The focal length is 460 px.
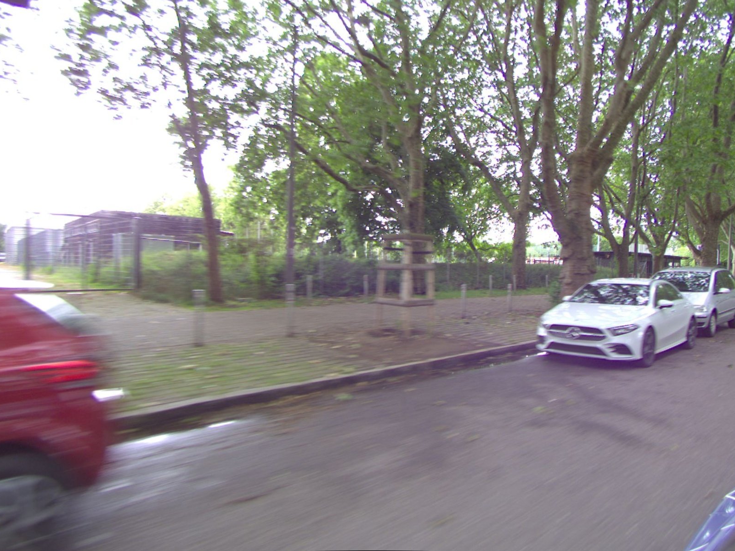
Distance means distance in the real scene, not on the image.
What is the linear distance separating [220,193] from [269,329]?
43.9 m

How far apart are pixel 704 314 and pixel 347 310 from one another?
354 inches

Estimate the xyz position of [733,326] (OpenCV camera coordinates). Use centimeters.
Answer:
(1036, 138, 1277)

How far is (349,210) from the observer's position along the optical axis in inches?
1058

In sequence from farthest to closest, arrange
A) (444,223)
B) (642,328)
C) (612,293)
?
(444,223), (612,293), (642,328)

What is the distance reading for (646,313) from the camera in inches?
297

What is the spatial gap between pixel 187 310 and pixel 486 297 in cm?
1163

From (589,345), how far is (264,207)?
16179 mm

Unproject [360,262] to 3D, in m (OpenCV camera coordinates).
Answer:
(-0.36, -0.61, 22.59)

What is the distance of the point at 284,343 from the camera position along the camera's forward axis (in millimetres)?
8163

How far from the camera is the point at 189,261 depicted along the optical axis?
17.1 meters

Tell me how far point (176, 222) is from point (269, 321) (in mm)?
27680

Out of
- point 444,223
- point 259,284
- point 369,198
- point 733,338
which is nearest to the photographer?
point 733,338

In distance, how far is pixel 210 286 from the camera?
13611mm

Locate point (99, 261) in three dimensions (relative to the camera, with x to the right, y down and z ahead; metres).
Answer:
(-11.25, -0.58, 19.30)

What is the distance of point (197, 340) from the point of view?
795cm

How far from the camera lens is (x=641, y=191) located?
34.0 m

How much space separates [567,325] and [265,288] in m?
10.7

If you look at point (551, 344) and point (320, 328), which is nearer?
point (551, 344)

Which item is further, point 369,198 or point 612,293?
point 369,198

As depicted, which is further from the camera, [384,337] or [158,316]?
[158,316]

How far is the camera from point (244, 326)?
978 cm

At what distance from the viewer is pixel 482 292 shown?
20.4m
